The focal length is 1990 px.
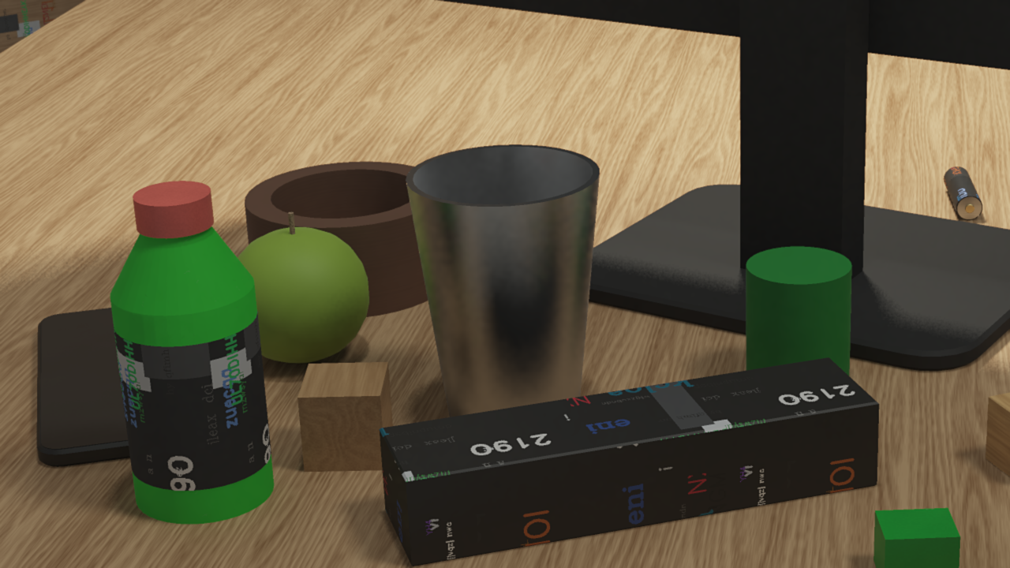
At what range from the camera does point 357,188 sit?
1.052m

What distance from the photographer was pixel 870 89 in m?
1.310

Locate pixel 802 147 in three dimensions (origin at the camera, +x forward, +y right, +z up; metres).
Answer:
(0.953, 0.142, 0.065)

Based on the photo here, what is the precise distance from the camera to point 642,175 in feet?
3.831

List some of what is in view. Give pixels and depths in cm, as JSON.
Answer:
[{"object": "cylinder", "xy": [798, 307], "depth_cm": 85.5}, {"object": "bottle", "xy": [190, 364], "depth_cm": 76.7}]

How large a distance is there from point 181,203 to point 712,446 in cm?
22.4

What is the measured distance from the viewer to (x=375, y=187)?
3.444 feet

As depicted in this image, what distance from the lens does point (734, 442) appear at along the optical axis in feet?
2.529

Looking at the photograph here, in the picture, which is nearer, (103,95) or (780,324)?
(780,324)

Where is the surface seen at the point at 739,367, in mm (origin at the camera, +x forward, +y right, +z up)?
(909, 107, -38)

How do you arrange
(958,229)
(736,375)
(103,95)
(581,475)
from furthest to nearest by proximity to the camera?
1. (103,95)
2. (958,229)
3. (736,375)
4. (581,475)

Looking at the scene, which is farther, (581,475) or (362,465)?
(362,465)

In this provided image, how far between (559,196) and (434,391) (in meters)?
0.137

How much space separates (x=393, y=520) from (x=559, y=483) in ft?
0.229

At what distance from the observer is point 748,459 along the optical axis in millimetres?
775

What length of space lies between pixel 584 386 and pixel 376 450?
0.116 metres

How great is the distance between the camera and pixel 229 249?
782mm

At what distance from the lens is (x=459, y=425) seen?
77.9cm
